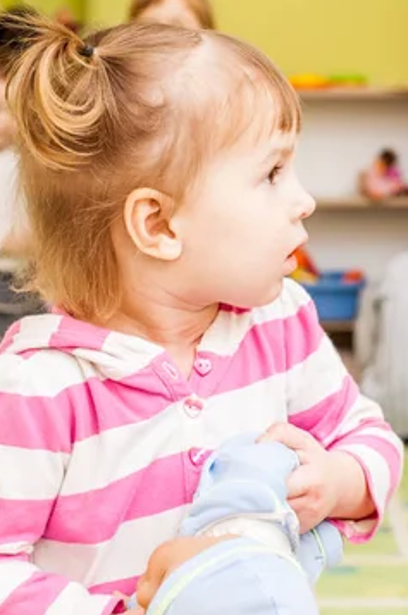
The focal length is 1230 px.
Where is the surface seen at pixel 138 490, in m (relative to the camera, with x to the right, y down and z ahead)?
(-0.04, 0.12, 0.79)

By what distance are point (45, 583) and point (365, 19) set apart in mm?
3144

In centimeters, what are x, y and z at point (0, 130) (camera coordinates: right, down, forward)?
(-43, -37, 257)

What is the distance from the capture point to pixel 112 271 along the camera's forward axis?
806 mm

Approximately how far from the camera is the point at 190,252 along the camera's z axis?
2.59 ft

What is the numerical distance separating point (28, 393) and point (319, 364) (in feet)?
0.73

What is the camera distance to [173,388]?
2.61 ft

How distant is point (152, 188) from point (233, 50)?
104 mm

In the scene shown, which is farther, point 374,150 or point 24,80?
point 374,150

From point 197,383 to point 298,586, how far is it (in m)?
0.19

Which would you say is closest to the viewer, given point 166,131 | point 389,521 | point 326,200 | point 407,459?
point 166,131

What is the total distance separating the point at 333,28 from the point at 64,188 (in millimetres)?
3003

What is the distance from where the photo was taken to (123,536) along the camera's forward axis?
79 centimetres

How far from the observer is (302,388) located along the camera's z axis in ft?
2.85

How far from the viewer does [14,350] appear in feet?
2.57

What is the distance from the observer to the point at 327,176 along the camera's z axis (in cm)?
367

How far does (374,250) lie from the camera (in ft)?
12.2

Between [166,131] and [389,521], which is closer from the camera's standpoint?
[166,131]

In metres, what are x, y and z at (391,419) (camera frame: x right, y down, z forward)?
(0.38, 0.23, 2.51)

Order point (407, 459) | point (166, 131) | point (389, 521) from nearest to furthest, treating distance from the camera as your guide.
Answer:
point (166, 131)
point (389, 521)
point (407, 459)

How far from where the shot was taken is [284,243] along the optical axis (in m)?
0.79

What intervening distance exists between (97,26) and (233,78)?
0.43ft

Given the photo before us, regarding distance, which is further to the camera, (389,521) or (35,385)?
(389,521)
